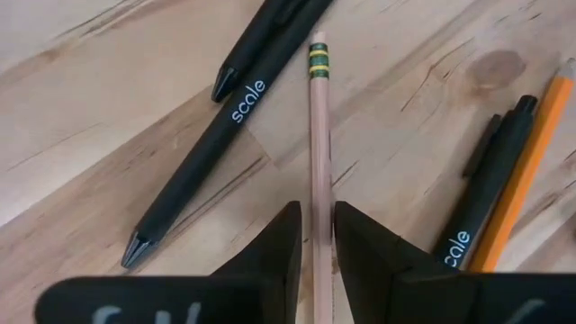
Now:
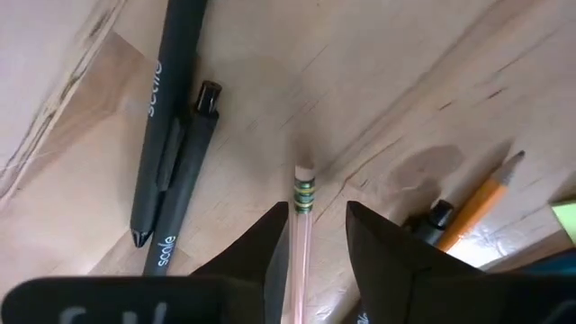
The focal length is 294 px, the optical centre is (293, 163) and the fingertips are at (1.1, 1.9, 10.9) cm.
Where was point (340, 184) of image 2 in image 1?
[425, 73]
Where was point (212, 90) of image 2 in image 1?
out of view
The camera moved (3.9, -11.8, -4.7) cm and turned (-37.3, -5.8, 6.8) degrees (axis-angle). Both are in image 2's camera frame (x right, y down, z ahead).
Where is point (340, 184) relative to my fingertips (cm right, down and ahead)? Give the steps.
Match in image 1: (425, 73)
Lens distortion: small
Corrected for the turn = (425, 73) rotated by (37.3, 5.8, -6.8) degrees = (538, -311)
Shift in y = -311 - 184 = -495 px
Pixels from centre = -311 - 163 = -474 px
Depth = (focal length × move down - pixels from centre × move ahead) / shift = (294 × (-11.8) - (-474) × (-4.7)) / (-495) = (-3469.2 - 2227.8) / (-495) = -5697 / (-495) = 11.5 cm
Right of the camera = (x - centre x) × depth / focal length = (340 - 293) × 11.5 / 294 = 1.8 cm
Down from the camera = (y - centre y) × depth / focal length = (184 - 163) × 11.5 / 294 = 0.8 cm
From the fingertips = (right, down, depth) - fingertips = (1.8, 0.8, 11.5) - (1.1, 1.9, 10.9) = (0.7, -1.1, 0.6) cm
Between the fingers? maybe
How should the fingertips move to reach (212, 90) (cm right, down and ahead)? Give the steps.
Match in image 1: out of view, so can't triangulate
Estimated depth ≈ 9.0 cm
Right of the camera = (x - centre x) × depth / focal length = (212 - 293) × 9.0 / 294 = -2.5 cm
Down from the camera = (y - centre y) × depth / focal length = (90 - 163) × 9.0 / 294 = -2.2 cm
From the fingertips = (right, down, depth) - fingertips = (-2.5, -2.2, 9.0) - (1.1, 1.9, 10.9) = (-3.6, -4.1, -1.9) cm
Between the fingers? no
